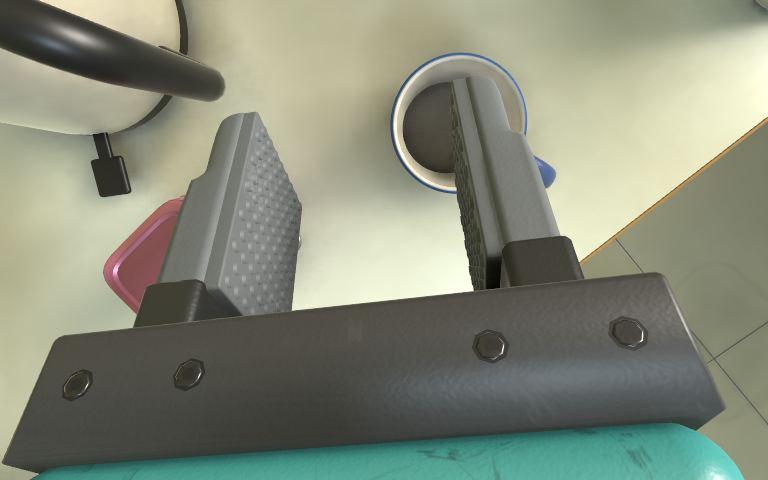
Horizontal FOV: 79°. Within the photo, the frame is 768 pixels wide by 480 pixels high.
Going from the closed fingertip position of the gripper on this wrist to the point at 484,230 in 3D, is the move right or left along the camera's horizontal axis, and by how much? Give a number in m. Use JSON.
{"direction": "right", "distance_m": 0.023}

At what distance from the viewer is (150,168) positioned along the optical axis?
0.384 m

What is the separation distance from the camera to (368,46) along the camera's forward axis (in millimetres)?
354

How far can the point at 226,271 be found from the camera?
0.292 feet

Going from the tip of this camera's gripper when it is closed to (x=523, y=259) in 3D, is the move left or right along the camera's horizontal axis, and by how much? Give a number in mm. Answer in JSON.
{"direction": "right", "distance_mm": 28}

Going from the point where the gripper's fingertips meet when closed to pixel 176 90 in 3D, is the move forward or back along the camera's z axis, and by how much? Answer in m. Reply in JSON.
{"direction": "forward", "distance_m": 0.125}

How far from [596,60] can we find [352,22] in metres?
0.185

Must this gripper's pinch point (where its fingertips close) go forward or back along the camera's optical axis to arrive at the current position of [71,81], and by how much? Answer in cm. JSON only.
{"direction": "forward", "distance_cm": 14.4}

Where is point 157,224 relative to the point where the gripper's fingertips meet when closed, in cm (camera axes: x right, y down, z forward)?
(-12.8, 1.5, 14.4)

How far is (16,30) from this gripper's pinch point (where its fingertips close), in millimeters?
158

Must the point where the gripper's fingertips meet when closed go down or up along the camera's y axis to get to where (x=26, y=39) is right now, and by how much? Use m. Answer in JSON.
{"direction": "up", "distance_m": 0.054}

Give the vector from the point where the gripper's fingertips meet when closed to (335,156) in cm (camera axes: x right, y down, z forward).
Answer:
(-3.4, -4.3, 24.4)

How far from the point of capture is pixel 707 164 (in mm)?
359

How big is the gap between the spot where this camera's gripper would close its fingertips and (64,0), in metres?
0.224

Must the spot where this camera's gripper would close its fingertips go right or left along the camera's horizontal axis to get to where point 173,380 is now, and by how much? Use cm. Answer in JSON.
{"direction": "left", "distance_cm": 2.6}

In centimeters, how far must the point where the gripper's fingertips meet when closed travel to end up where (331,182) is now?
25.3

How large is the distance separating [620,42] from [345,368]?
371mm

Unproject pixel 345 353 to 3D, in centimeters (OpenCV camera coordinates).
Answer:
(-0.5, 1.6, 6.6)

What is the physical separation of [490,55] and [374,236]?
0.545 ft

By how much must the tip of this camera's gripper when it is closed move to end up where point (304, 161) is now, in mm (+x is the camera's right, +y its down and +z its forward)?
(-59, -39, 247)
